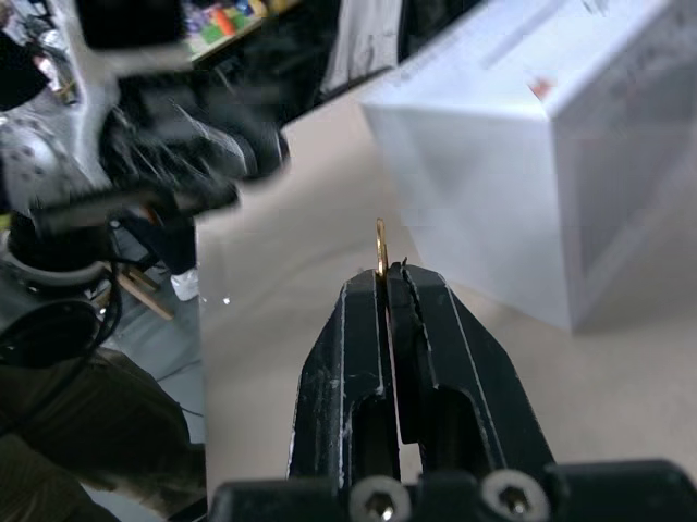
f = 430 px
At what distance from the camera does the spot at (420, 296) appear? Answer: 77 millimetres
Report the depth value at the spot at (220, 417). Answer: 297 millimetres
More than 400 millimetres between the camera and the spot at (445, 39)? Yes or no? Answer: No
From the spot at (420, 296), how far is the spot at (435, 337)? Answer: 11 millimetres
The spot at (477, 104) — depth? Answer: 190 millimetres
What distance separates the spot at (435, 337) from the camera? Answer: 68 millimetres
